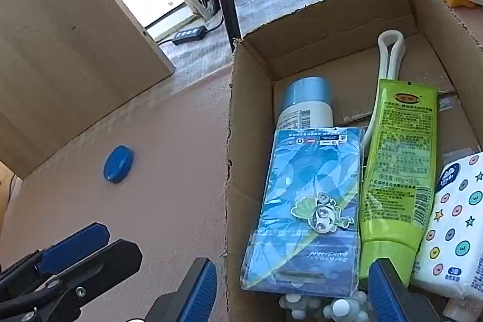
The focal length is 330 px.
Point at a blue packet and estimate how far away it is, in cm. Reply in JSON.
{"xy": [305, 239], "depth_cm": 16.9}
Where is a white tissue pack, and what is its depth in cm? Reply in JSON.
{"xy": [461, 258], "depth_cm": 12.5}
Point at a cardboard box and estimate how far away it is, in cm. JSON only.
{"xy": [329, 39], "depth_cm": 27.2}
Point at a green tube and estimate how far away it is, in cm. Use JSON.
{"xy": [399, 182], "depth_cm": 17.9}
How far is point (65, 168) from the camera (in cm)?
47.8
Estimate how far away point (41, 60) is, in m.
0.378
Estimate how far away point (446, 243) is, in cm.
13.9
